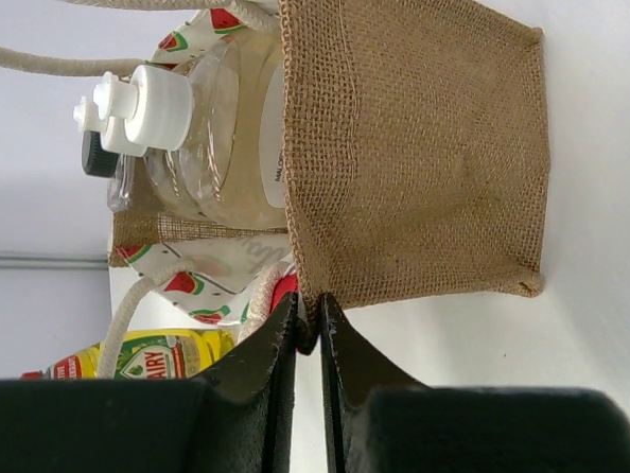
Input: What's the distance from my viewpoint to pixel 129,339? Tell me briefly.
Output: The scene depth at pixel 129,339 is 416 mm.
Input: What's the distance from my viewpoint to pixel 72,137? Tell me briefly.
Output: The scene depth at pixel 72,137 is 692 mm.
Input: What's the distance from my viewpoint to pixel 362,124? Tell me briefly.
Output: The scene depth at pixel 362,124 is 146 mm.
